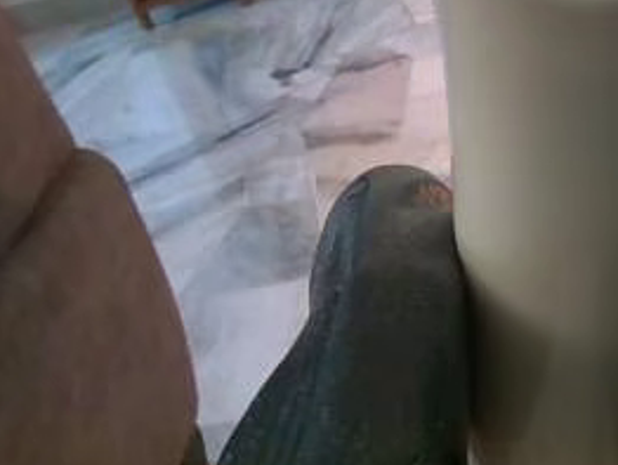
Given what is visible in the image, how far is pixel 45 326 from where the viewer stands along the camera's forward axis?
2.790 feet

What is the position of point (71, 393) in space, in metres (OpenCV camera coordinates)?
(-0.190, 0.131, 0.862)

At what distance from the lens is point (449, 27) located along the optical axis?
0.068m

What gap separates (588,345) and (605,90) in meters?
0.024

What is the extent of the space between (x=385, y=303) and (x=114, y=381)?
87.0 centimetres

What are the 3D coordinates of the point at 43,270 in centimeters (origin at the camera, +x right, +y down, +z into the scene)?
(-21.5, 2.9, 86.4)

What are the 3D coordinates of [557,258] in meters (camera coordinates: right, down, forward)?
(0.019, 0.002, 0.071)

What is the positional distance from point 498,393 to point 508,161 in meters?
0.025

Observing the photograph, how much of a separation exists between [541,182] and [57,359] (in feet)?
2.699

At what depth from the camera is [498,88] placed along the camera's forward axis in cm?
6.6

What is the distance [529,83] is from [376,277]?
22 millimetres

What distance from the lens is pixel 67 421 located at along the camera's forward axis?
854 millimetres

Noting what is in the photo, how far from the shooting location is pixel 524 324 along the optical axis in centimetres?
7.7

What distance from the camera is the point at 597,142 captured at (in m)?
0.064

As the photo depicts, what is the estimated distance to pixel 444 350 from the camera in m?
0.071

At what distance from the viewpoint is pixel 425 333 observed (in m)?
0.072

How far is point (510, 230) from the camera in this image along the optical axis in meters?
0.073
